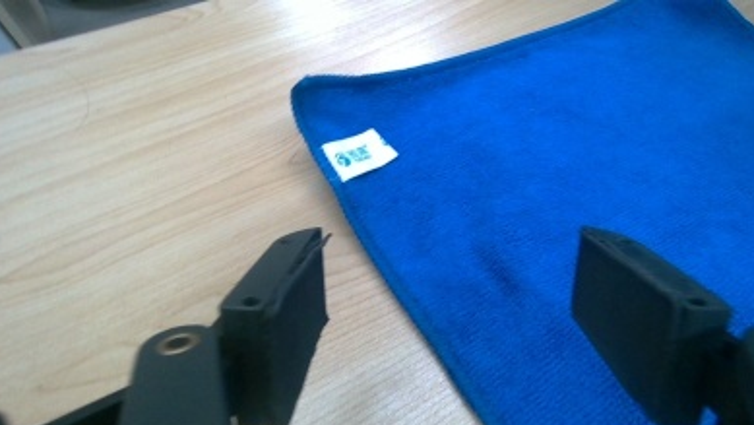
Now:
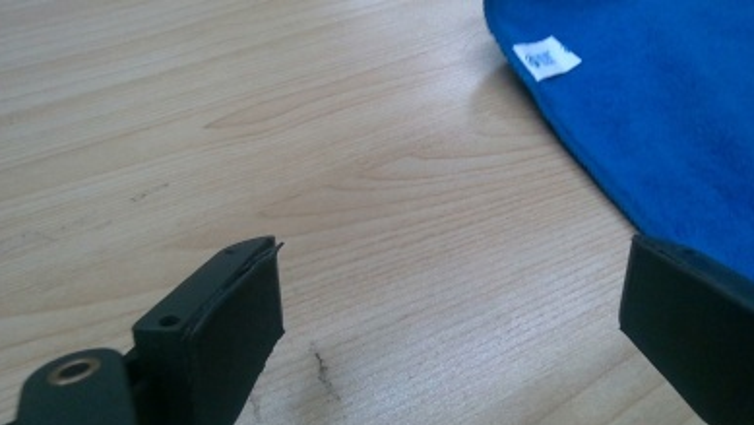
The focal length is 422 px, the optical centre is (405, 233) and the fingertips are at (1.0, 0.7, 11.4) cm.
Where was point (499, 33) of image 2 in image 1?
[308, 132]
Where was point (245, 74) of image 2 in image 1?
[53, 212]
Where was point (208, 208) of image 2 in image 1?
out of view
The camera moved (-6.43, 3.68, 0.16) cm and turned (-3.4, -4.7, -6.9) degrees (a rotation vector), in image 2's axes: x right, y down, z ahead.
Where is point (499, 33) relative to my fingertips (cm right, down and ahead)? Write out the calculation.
Same point in image 1: (308, 132)
Lens distortion: small
Corrected for the turn = (308, 132) rotated by (3.4, 4.7, 6.9) degrees = (357, 98)
Parallax in x = 357 − 499 = -142 px
Pixels from centre = 357 − 405 = -48 px
Depth = (focal length × move right − pixels from centre × move ahead) ÷ parallax = (422 × (-6.43) − (-48) × 0.16) ÷ (-142) = (-2713.46 − (-7.68)) ÷ (-142) = -2705.78 ÷ (-142) = 19.1 cm
Right of the camera = (x − centre x) × depth ÷ focal length = (499 − 405) × 19.1 ÷ 422 = 4.3 cm
Down from the camera = (y − centre y) × depth ÷ focal length = (33 − 233) × 19.1 ÷ 422 = -9.1 cm
From the fingertips = (right, down, depth) − fingertips = (4.3, -9.1, 19.1) − (1.0, 0.7, 11.4) = (3.3, -9.8, 7.7) cm
Would the fingertips close on that exact spot? no
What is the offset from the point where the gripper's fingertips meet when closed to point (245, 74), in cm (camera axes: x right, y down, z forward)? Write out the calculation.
Same point in image 1: (53, 212)
Lens distortion: small
Corrected for the turn = (53, 212) rotated by (3.4, 4.7, 6.9) degrees = (112, 151)
Parallax in x = 112 − 245 = -133 px
Pixels from centre = 112 − 405 = -293 px
Depth = (focal length × move right − pixels from centre × move ahead) ÷ parallax = (422 × (-6.43) − (-293) × 0.16) ÷ (-133) = (-2713.46 − (-46.88)) ÷ (-133) = -2666.58 ÷ (-133) = 20.0 cm
Right of the camera = (x − centre x) × depth ÷ focal length = (245 − 405) × 20.0 ÷ 422 = -7.6 cm
Down from the camera = (y − centre y) × depth ÷ focal length = (74 − 233) × 20.0 ÷ 422 = -7.5 cm
From the fingertips = (right, down, depth) − fingertips = (-7.6, -7.5, 20.0) − (1.0, 0.7, 11.4) = (-8.6, -8.2, 8.6) cm
Would the fingertips close on that exact spot? no
